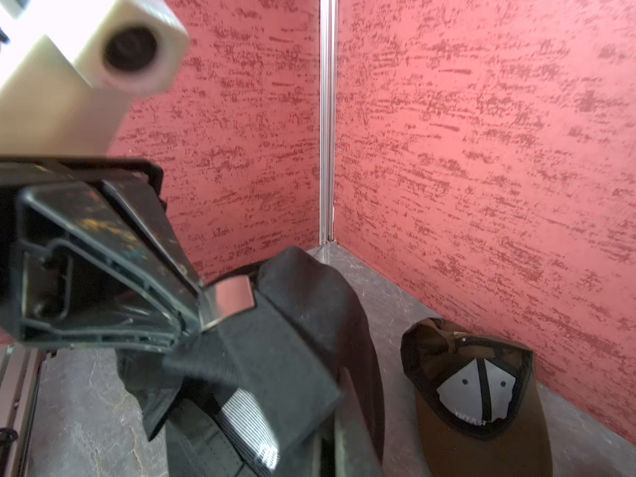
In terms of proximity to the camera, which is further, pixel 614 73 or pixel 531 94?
pixel 531 94

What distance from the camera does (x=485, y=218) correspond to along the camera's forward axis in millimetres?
484

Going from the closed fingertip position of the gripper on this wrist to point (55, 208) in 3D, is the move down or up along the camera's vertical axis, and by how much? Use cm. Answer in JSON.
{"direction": "up", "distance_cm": 5.9}

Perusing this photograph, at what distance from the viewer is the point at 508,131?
0.41m

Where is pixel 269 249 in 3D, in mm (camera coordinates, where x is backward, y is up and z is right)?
(-842, -29, -149)

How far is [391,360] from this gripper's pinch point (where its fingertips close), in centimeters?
48.2

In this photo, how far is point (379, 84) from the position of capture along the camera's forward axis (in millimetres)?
601

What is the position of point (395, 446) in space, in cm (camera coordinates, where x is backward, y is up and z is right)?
(-40.1, -29.0, 11.7)

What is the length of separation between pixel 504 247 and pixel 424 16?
1.375 ft

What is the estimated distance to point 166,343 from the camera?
0.10 m

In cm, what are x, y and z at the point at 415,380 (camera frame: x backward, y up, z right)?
(-45.3, -22.5, 16.7)

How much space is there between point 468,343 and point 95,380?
0.65 metres

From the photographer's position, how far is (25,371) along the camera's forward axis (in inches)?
20.87

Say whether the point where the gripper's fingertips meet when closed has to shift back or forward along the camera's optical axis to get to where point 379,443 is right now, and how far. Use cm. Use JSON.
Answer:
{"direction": "forward", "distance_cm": 3.7}

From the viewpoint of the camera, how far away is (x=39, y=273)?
0.10 meters

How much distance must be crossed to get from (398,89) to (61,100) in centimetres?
59.2

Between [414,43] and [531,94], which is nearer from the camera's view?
[531,94]

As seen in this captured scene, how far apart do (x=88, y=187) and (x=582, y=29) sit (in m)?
0.53

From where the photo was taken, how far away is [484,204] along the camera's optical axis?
1.570 ft

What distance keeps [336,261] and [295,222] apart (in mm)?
178

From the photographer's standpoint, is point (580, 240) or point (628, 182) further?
point (580, 240)

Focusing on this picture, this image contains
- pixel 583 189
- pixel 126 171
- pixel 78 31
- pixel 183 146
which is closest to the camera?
pixel 78 31

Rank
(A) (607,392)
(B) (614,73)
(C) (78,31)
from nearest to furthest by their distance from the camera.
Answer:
(C) (78,31) < (B) (614,73) < (A) (607,392)

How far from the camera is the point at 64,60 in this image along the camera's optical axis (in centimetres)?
9.0

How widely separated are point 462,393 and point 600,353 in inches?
8.39

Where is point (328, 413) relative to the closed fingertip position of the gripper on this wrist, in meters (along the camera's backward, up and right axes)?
(0.025, 0.006, -0.002)

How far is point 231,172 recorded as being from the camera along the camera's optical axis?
68.4 cm
